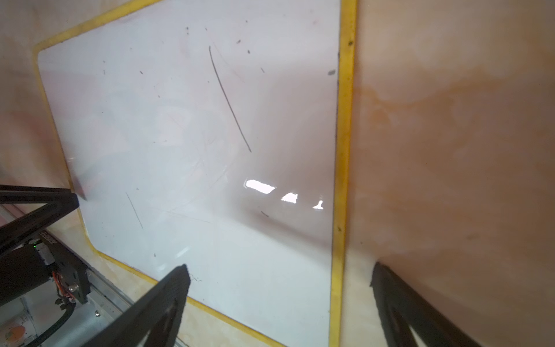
1. I need to point straight at the whiteboard at (191, 94). How much left/right, how much up/down in mm? A rough figure will do.
53 left / 73 up
2. How much does the wrist need to advance for the fingertips to be even with the whiteboard at (191, 94) in mm? A rough figure will do. Just the number.
62
